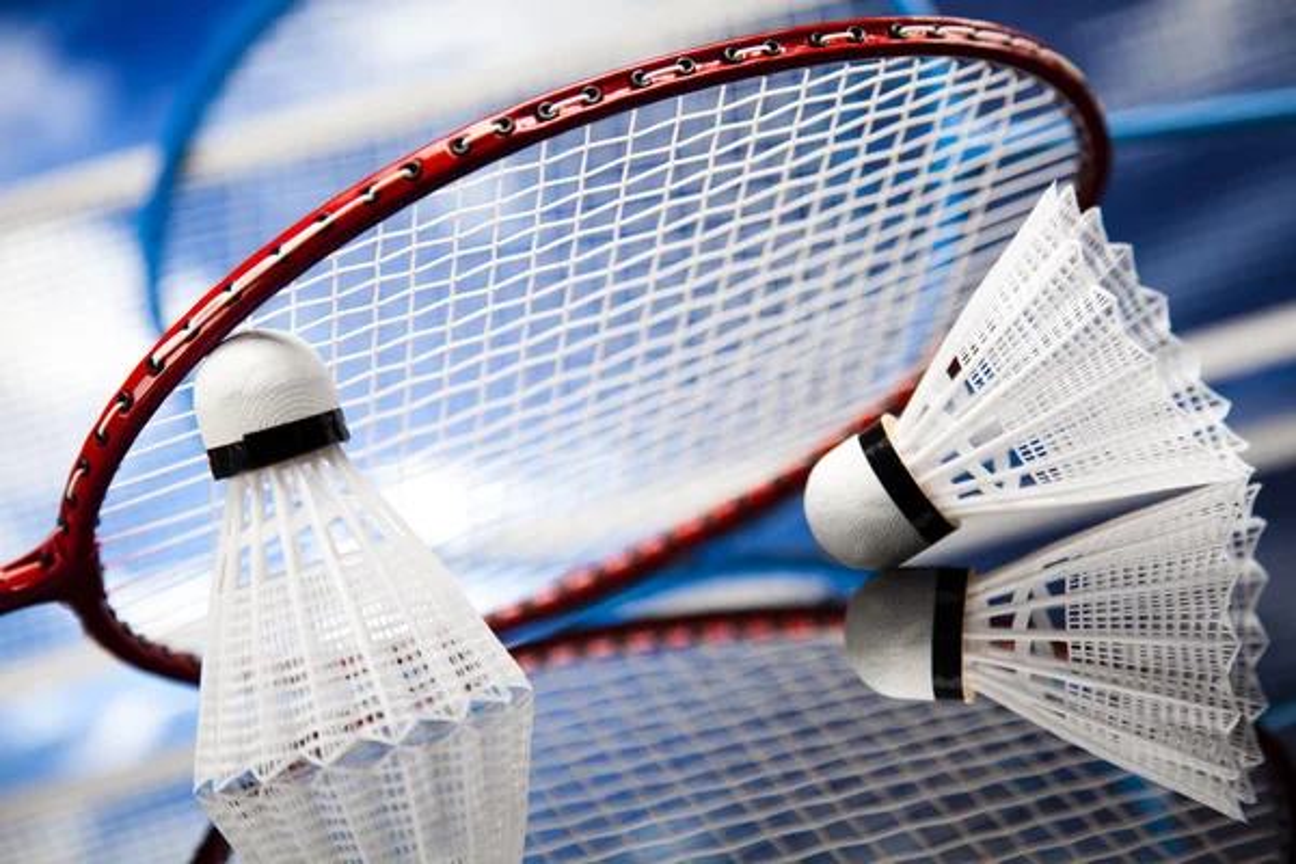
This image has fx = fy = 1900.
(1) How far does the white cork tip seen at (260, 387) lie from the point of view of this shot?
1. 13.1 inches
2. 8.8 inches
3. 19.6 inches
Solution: 1. 13.1 inches
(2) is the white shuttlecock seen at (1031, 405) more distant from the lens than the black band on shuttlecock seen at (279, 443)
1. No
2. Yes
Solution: 2. Yes
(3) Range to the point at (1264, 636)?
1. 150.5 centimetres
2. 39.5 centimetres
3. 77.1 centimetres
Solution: 2. 39.5 centimetres
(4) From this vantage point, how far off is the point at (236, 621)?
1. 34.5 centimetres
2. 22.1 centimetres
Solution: 1. 34.5 centimetres
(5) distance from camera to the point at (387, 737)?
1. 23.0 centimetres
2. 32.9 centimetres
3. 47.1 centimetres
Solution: 2. 32.9 centimetres
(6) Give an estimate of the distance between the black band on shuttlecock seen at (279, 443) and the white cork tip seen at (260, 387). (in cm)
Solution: 1.0 centimetres.
